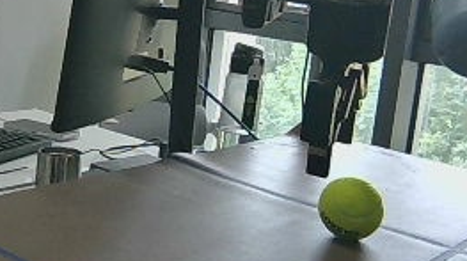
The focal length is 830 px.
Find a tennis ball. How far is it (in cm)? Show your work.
Pixel: (350, 206)
Edge pixels: (318, 209), (382, 209)
Size in the image = 382 - 318 = 64 px
Physical size ~ 6.5 cm
Depth = focal length * physical size / size in the image = 830 * 6.5 / 64 = 84.3 cm
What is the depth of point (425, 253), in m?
0.861
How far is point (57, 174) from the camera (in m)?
1.035
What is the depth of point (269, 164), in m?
1.171
